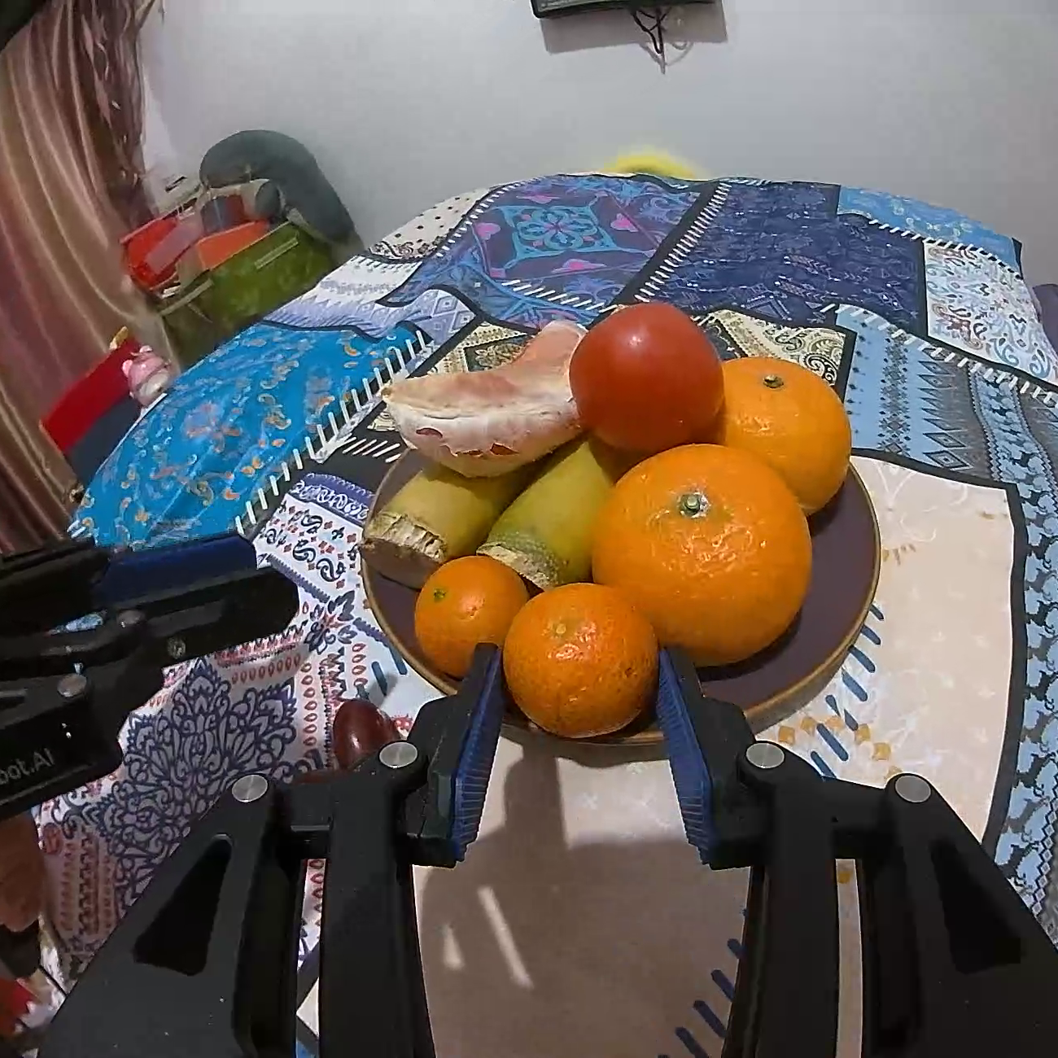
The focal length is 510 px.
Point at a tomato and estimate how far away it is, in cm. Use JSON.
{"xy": [646, 377], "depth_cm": 13.6}
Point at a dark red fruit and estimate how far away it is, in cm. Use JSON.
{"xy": [364, 727], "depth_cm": 14.0}
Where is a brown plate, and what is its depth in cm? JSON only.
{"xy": [852, 562], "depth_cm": 15.2}
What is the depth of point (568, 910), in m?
0.11
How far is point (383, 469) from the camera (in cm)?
22.8
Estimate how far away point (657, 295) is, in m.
0.32
